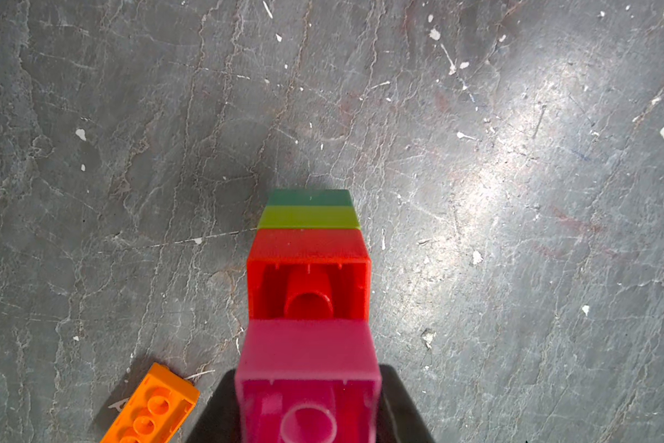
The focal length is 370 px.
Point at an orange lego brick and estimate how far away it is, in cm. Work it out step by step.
Location: (161, 404)
Opposite edges: (124, 407), (169, 438)
Apparent size = sqrt((169 - 124)**2 + (438 - 407)**2) = 55 px
Physical size ~ 3.2 cm
Depth = focal length * physical size / apparent size = 370 * 3.2 / 55 = 21.5 cm
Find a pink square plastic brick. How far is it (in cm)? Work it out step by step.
Location: (307, 370)
Opposite edges: (240, 406), (377, 406)
Apparent size = 377 - 240 = 137 px
Physical size ~ 2.8 cm
Depth = focal length * physical size / apparent size = 370 * 2.8 / 137 = 7.6 cm
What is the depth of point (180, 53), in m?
0.18
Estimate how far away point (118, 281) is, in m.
0.20
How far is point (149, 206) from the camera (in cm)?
19.6
